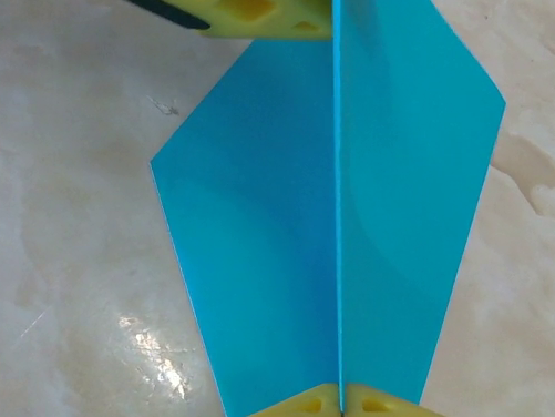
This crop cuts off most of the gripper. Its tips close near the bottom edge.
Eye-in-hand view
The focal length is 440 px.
Say how the jaws should travel, in their own frame, to arrive at the smooth turquoise paper at x=319, y=184. (Unit: millimetres)

6 left; 28 up; 64 forward

